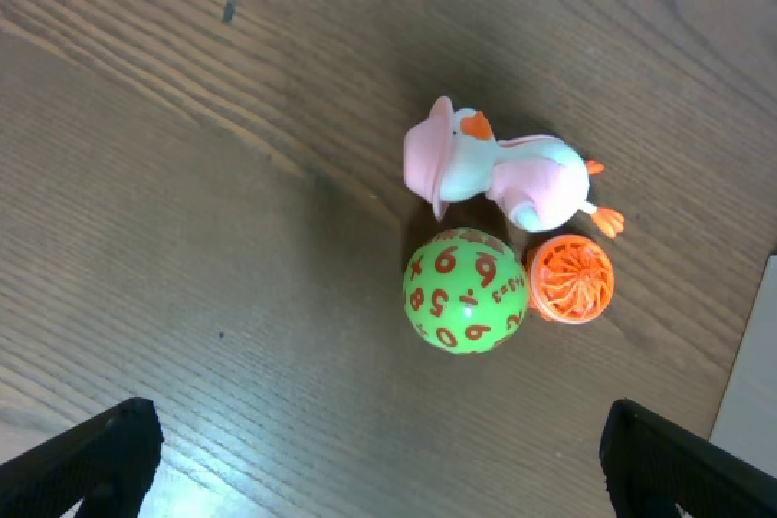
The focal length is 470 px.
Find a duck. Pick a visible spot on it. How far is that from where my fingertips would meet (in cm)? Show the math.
Where the fingertips would meet: pixel (368, 424), depth ~ 9.5 cm
Duck: pixel (528, 171), depth ~ 25.0 cm
Ahead = object depth - fingertip depth = 25.0 - 9.5 = 15.5 cm
Right of the fingertips ~ 8.4 cm
Down from the fingertips ~ -8.0 cm
Straight-line distance = sqrt(ahead**2 + right**2 + down**2) = sqrt(15.5**2 + 8.4**2 + (-8.0)**2) = 19.4 cm
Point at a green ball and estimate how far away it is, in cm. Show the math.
Location: (464, 287)
Opposite edges: (430, 241), (498, 343)
Size in pixels = sqrt((498 - 430)**2 + (343 - 241)**2) = 123 px
Real size ~ 6.0 cm
Depth = focal length * real size / size in pixels = 470 * 6.0 / 123 = 22.9 cm
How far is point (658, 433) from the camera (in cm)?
7.9
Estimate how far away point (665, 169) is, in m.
0.32
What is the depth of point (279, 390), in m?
0.27
